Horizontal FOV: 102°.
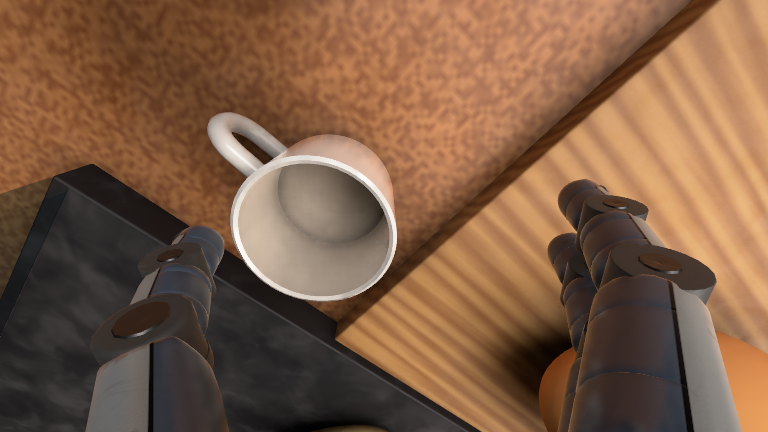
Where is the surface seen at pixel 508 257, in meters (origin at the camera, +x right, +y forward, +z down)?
(0.089, 0.224, 0.030)

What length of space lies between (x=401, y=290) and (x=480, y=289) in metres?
0.06

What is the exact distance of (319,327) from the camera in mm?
263

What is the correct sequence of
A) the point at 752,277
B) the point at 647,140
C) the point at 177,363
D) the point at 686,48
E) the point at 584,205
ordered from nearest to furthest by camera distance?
1. the point at 177,363
2. the point at 584,205
3. the point at 686,48
4. the point at 647,140
5. the point at 752,277

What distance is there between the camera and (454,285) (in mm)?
236

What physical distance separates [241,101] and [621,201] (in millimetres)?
209

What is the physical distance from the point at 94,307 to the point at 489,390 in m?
0.33

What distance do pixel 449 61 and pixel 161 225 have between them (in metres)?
0.23

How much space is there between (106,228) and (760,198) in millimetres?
428

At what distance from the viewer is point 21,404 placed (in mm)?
298

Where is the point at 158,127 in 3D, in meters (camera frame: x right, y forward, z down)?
(-0.152, 0.212, -0.060)

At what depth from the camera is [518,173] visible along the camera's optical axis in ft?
0.66

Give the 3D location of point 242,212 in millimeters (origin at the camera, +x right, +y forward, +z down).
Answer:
(-77, 171, -2)

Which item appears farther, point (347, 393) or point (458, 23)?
point (347, 393)

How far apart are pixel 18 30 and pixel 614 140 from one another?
0.36 metres

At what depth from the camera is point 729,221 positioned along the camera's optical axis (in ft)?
0.68

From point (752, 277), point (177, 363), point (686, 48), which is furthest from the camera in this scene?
point (752, 277)

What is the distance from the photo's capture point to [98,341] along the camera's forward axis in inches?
2.74

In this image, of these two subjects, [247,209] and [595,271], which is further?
[247,209]

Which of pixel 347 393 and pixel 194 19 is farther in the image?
pixel 347 393

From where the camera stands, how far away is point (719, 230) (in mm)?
211

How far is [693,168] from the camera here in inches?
7.62

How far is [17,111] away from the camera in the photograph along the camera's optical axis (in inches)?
8.25
